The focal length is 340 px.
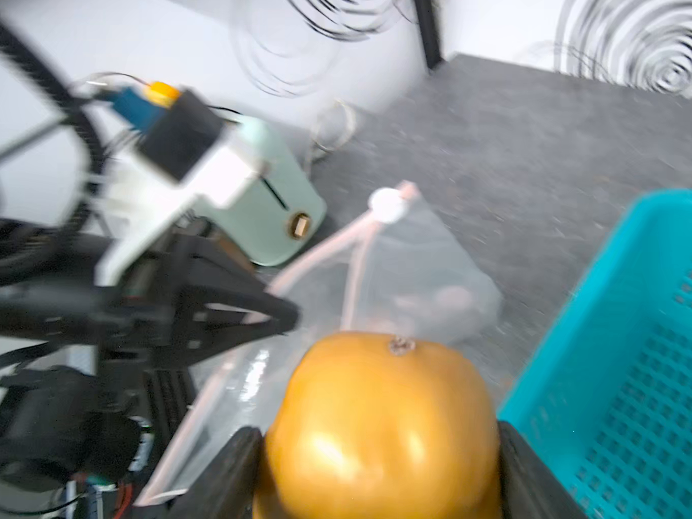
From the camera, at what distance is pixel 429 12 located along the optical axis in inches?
25.81

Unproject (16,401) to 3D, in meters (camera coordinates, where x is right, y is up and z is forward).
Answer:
(-0.286, -0.115, 0.327)

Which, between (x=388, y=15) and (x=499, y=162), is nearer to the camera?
(x=499, y=162)

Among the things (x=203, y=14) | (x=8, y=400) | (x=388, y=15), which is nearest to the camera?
(x=8, y=400)

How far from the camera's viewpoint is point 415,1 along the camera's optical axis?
0.646m

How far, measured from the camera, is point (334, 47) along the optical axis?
0.620 meters

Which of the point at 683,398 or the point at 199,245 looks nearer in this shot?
the point at 199,245

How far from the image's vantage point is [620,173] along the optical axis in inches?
14.89

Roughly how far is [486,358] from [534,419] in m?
0.120

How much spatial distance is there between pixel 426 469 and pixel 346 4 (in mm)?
702

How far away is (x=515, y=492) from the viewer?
0.074m

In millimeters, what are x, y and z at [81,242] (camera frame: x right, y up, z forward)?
(-135, 8, 187)

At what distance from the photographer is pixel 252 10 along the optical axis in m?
0.533

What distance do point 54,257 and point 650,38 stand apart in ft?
2.120

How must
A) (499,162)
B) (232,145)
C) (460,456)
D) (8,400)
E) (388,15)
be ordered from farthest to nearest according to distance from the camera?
(388,15)
(499,162)
(8,400)
(232,145)
(460,456)

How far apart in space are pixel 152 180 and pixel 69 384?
29.7 centimetres

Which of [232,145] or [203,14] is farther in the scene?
[203,14]

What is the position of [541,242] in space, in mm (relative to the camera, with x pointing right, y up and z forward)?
(224, 19, 371)

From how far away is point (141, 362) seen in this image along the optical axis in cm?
18.9

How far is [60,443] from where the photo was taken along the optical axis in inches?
13.06

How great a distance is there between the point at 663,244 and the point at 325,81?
1.886 ft

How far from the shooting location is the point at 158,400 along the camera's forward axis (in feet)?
1.501

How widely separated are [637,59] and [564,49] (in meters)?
0.107
